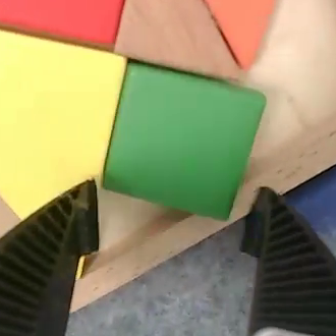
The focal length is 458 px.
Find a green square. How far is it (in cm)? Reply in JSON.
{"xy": [181, 141], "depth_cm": 12.3}
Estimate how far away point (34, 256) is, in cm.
9.7
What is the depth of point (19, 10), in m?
0.11
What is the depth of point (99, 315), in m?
0.15
